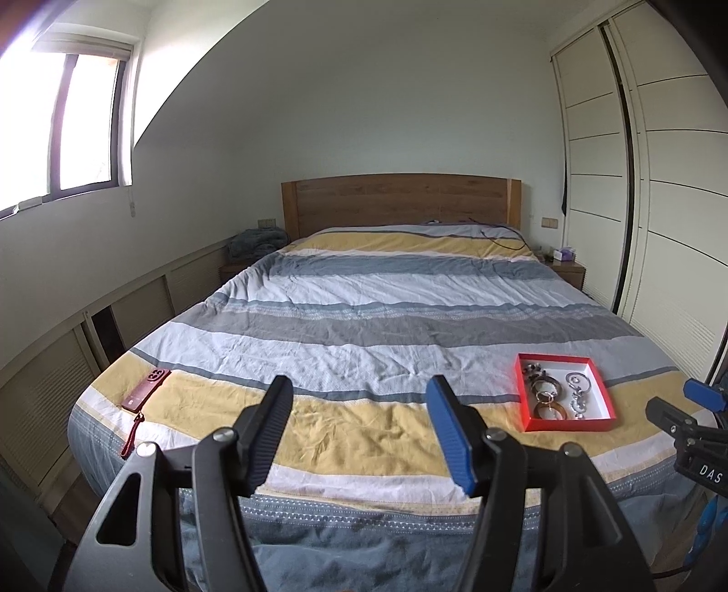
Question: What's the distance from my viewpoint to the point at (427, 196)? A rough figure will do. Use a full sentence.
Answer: The distance between the lens and the point at (427, 196) is 192 cm.

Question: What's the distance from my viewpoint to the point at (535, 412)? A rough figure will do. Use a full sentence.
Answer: The distance between the lens and the point at (535, 412) is 43 cm.

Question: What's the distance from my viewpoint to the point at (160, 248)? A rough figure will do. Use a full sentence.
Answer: The distance between the lens and the point at (160, 248) is 134 cm.

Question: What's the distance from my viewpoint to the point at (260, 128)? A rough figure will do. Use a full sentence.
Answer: The distance between the lens and the point at (260, 128) is 187 cm.

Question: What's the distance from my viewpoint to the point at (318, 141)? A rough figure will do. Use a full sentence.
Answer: The distance between the lens and the point at (318, 141) is 190 cm.

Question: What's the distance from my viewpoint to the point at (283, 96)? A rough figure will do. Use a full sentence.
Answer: The distance between the lens and the point at (283, 96) is 176 cm.

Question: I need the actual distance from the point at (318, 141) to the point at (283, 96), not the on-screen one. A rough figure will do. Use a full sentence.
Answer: The vector from the point at (318, 141) to the point at (283, 96) has a length of 56 cm.

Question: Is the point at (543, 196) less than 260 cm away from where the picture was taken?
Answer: yes

